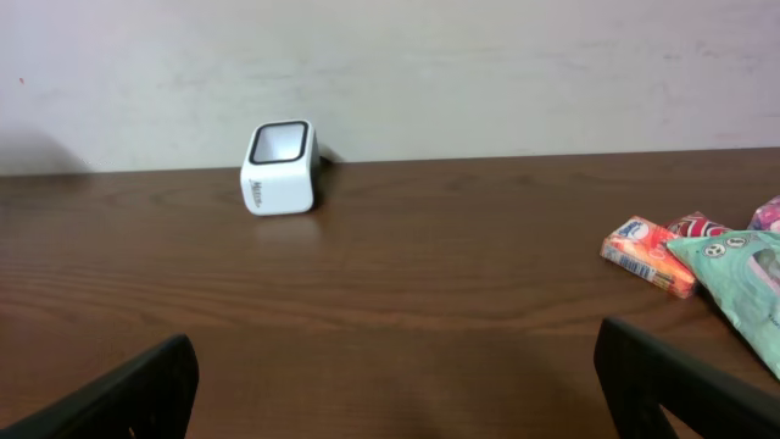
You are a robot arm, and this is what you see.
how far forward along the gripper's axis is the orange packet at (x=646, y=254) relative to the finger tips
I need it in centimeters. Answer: roughly 22.4 centimeters
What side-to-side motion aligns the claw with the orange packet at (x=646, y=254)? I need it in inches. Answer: right by 8.7 inches
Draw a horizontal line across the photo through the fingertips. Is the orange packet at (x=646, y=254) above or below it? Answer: above
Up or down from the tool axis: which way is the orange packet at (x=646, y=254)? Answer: down
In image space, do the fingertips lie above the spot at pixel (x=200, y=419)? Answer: yes
